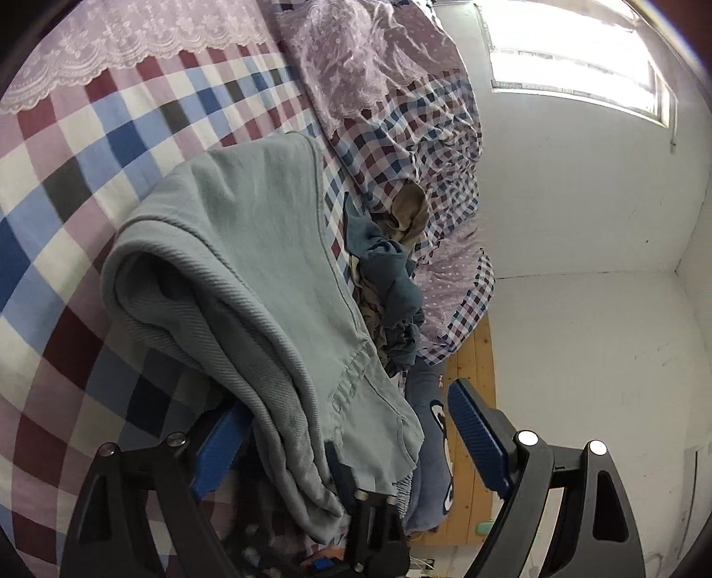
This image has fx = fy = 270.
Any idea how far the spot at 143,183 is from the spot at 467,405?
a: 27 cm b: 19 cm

b

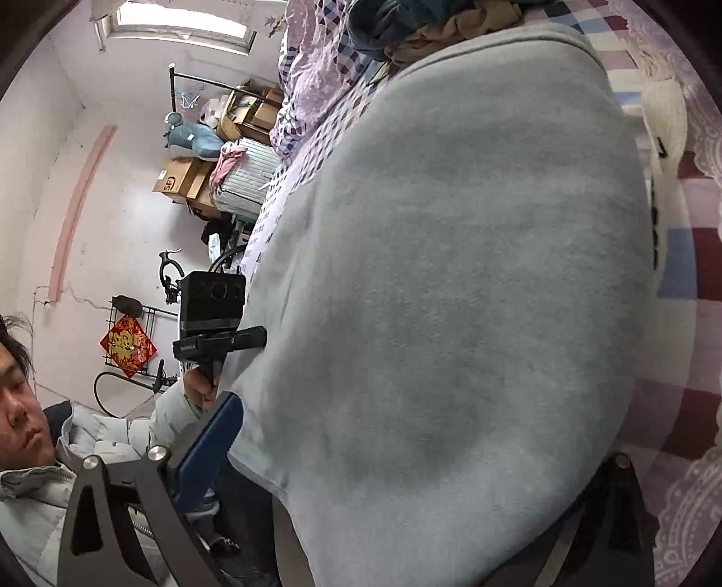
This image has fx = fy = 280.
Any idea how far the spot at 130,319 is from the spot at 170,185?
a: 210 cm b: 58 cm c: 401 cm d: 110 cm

d

